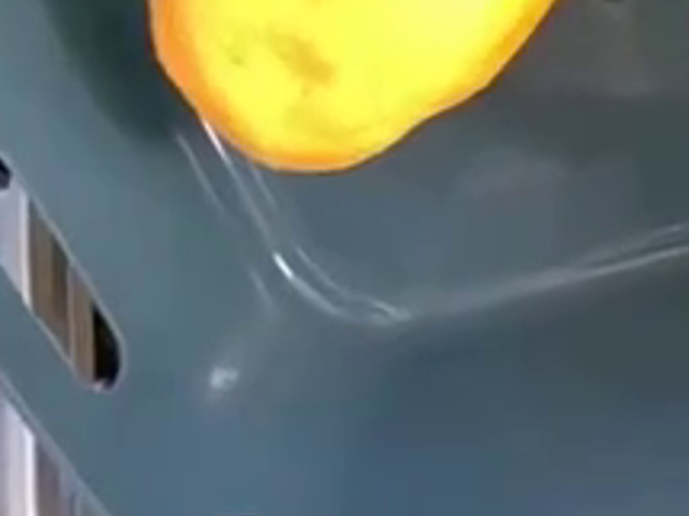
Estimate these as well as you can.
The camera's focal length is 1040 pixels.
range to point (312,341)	23.2 centimeters
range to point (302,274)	23.6 centimeters
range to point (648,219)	21.0 centimeters
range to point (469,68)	16.1 centimeters
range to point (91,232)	19.5 centimeters
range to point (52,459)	18.1 centimeters
